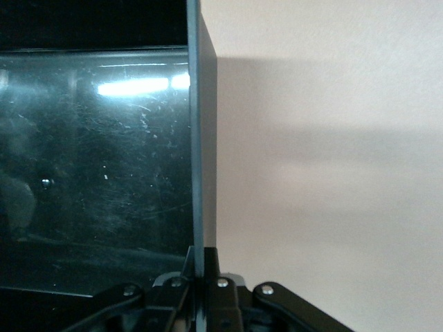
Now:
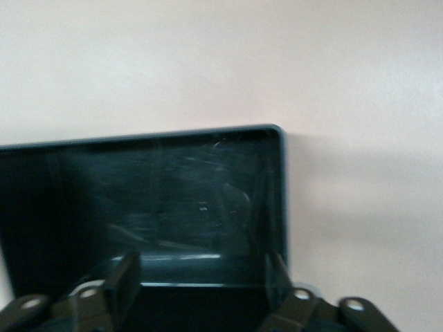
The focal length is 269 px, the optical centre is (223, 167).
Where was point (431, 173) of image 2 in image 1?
[427, 126]
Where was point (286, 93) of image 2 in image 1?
[230, 13]
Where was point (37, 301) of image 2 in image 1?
on the gripper
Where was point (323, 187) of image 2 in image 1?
[286, 151]
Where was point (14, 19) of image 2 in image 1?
out of view
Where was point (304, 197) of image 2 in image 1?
[262, 166]
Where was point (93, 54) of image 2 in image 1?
out of view
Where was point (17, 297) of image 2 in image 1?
out of view
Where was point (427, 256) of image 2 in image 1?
[418, 235]
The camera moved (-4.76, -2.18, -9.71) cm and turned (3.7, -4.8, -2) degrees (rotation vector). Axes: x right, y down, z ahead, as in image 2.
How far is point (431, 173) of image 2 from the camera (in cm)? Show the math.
In image 1: (427, 126)
Lens distortion: small
Corrected for the turn = (427, 126) rotated by (-3.7, 4.8, 2) degrees = (464, 149)
Shift in x = 464 − 431 = 33 px
Pixels from centre = 464 − 223 = 241 px
Depth = (focal length × move right − pixels from centre × move ahead) ÷ shift = (269 × (-4.76) − 241 × (-9.71)) ÷ 33 = (-1280.44 − (-2340.11)) ÷ 33 = 1059.67 ÷ 33 = 32.1 cm
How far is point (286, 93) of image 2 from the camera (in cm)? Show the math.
In image 1: (230, 13)
Lens distortion: small
Corrected for the turn = (230, 13) rotated by (-3.7, 4.8, 2) degrees = (257, 35)
Shift in y = 35 − 93 = -58 px
Pixels from centre = 35 − 167 = -132 px
Depth = (focal length × move down − pixels from centre × move ahead) ÷ shift = (269 × (-2.18) − (-132) × (-9.71)) ÷ (-58) = (-586.42 − 1281.72) ÷ (-58) = -1868.14 ÷ (-58) = 32.2 cm
